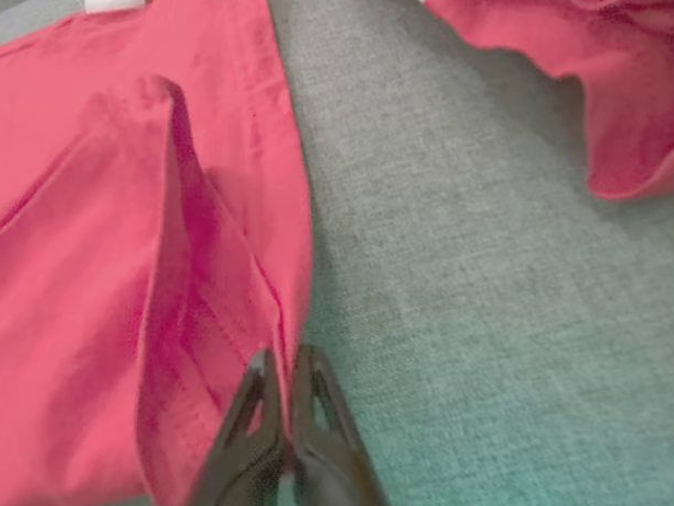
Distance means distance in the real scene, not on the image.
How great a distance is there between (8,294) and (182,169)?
6.1cm

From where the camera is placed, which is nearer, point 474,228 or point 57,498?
point 57,498

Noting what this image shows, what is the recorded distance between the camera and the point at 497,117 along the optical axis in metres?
0.162

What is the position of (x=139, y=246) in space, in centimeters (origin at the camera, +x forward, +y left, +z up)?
(13.4, 5.0, 0.2)

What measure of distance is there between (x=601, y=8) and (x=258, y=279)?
0.093m

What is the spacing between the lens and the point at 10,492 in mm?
110

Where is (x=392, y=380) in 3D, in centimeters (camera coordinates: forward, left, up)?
(12.3, -1.3, -2.9)

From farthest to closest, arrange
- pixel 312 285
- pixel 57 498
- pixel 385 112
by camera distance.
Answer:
1. pixel 385 112
2. pixel 312 285
3. pixel 57 498

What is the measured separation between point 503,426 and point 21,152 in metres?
0.182

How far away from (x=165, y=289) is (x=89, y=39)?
0.149 meters

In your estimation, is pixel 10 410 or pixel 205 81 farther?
pixel 205 81

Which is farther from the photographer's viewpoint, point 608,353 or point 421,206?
point 421,206

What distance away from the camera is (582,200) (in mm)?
141

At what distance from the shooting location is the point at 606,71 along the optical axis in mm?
124

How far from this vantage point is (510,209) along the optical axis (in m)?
0.143

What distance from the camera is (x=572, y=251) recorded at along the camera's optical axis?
5.28 inches

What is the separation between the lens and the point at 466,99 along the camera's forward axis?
0.550 ft

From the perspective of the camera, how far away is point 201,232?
139 mm

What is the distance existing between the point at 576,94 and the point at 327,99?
7.1 centimetres

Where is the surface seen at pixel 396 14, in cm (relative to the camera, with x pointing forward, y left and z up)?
(19.8, -2.0, 8.1)

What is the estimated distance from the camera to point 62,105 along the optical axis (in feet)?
0.653

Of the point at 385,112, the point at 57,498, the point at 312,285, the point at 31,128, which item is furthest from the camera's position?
the point at 31,128

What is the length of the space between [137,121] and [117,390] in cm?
6.7
